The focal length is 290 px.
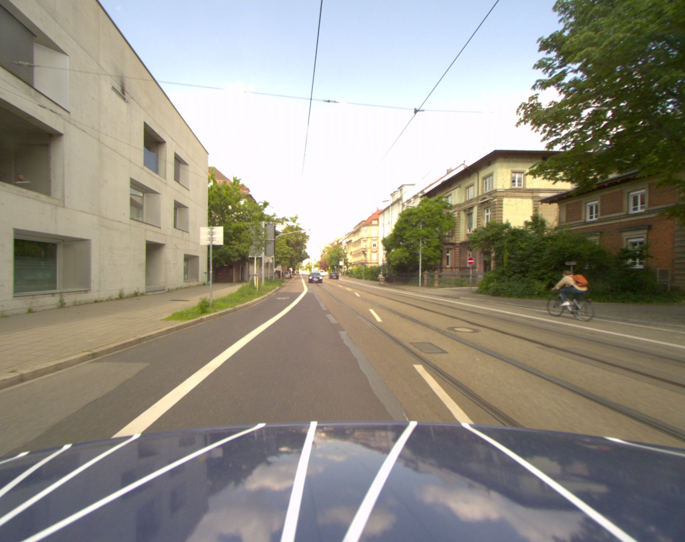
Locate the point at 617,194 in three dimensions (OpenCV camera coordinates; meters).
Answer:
(16.98, -4.75, 20.33)

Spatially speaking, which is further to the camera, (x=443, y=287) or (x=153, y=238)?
(x=443, y=287)

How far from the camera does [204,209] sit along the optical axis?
2519cm

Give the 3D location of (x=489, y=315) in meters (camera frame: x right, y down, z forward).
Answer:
(5.46, 1.71, 11.76)

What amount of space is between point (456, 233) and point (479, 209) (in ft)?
14.7

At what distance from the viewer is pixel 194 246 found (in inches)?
901

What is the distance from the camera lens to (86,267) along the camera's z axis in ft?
36.6

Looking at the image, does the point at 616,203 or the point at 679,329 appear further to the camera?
the point at 616,203

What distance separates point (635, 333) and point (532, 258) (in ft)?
34.7

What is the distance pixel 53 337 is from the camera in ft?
21.0

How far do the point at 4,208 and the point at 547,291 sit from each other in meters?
24.7

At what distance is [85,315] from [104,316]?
671 millimetres

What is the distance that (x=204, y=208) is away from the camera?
2517 centimetres

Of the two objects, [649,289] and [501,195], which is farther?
[501,195]

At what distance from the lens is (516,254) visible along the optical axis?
1966cm

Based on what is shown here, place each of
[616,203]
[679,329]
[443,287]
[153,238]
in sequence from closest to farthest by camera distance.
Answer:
[679,329]
[153,238]
[616,203]
[443,287]

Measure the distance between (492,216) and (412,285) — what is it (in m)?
10.7

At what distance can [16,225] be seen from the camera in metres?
8.18

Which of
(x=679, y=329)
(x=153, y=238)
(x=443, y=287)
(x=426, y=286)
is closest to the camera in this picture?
(x=679, y=329)

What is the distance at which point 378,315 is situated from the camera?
10968 millimetres

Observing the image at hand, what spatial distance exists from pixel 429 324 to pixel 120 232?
14.4 meters

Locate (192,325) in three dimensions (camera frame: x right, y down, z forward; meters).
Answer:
(-4.66, 1.70, 8.65)

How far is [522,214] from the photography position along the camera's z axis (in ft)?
99.8
